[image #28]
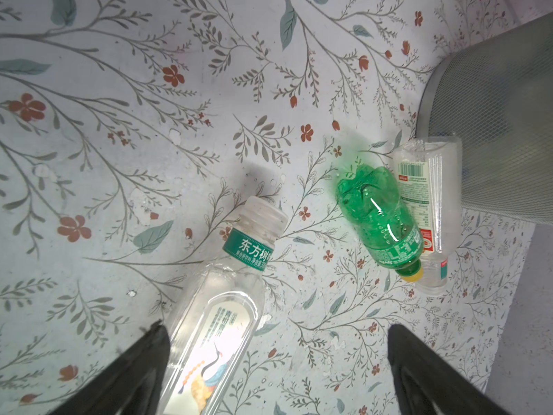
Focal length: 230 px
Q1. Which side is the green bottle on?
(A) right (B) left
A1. (A)

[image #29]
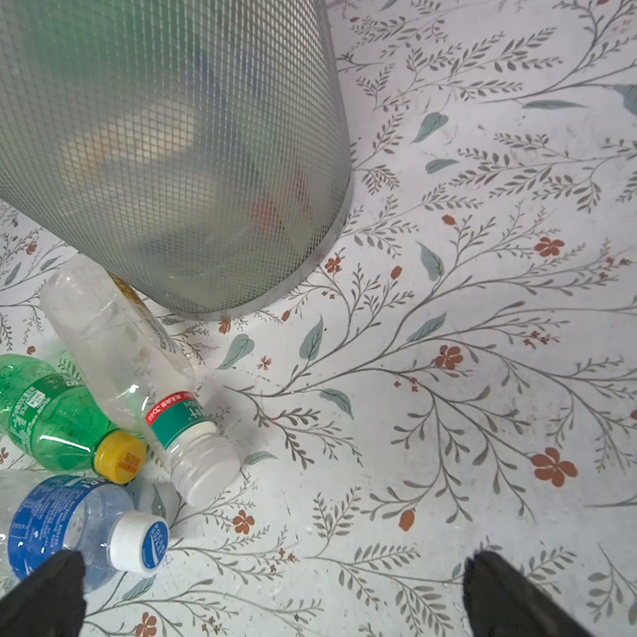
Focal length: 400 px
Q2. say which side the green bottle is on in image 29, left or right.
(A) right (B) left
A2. (B)

